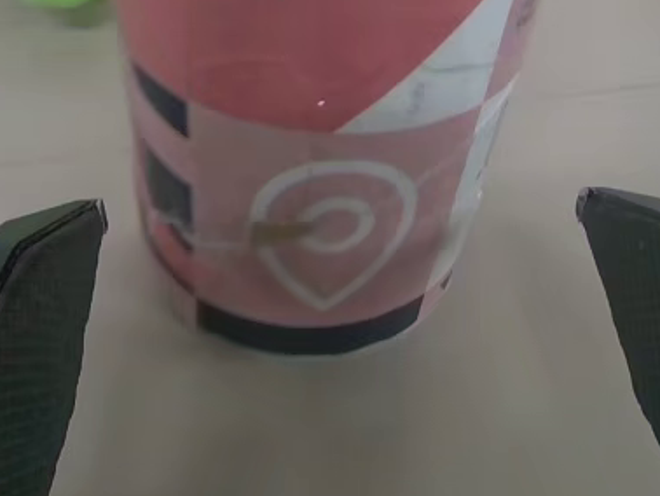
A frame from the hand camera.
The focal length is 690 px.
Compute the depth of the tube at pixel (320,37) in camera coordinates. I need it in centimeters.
Roughly 7.4 centimeters
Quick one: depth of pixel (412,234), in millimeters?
Roughly 104 millimeters
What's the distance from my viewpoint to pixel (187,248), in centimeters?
Roughly 10.8 centimeters
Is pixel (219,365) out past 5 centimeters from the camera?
Yes
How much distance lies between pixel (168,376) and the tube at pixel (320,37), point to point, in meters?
Roughly 0.059 meters
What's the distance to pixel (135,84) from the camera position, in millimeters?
Roughly 96 millimeters
